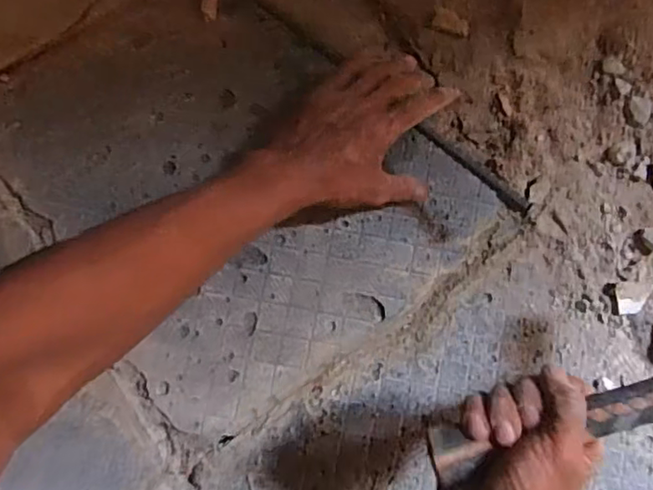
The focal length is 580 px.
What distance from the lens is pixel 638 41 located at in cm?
54.9

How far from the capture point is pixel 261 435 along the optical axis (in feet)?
1.758

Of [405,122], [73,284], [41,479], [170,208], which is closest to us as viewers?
[73,284]

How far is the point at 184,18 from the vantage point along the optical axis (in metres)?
0.557

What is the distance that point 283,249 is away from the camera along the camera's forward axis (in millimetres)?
545

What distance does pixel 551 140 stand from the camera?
1.796ft

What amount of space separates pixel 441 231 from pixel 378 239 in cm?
6.1

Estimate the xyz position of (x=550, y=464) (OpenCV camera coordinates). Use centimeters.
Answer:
(13.7, 13.2, 35.1)

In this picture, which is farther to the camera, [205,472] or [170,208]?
[205,472]

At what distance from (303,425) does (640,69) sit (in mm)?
475

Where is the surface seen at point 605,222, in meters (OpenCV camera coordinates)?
(0.271, -0.023, 0.539)

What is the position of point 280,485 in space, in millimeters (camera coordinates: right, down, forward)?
(-38, 209, 533)

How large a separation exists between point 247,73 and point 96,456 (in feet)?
1.208

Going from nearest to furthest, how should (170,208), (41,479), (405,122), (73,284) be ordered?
(73,284), (170,208), (405,122), (41,479)

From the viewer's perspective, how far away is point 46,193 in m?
0.551

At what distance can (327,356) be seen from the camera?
0.540m

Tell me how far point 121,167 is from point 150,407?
0.217 meters

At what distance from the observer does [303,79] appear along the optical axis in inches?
22.28

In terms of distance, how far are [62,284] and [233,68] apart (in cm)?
32.7

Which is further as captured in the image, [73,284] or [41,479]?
[41,479]

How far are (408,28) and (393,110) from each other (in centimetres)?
13.7

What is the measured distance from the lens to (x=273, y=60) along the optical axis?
0.563 meters

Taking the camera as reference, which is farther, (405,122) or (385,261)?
(385,261)
